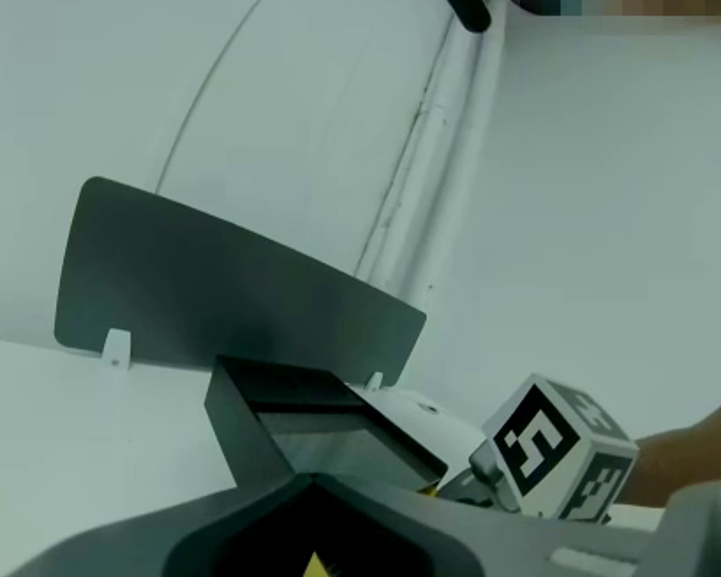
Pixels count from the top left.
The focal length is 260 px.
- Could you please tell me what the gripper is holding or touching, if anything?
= Nothing that can be clearly seen.
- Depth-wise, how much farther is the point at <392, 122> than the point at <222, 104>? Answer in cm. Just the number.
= 28.8
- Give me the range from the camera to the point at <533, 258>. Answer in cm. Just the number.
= 80.5
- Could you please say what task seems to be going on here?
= It's not certain, but the gripper may be approaching the dark open container on the white table.
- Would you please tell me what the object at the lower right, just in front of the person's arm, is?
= It is a white cube with black-and-white square marker patterns on its faces.
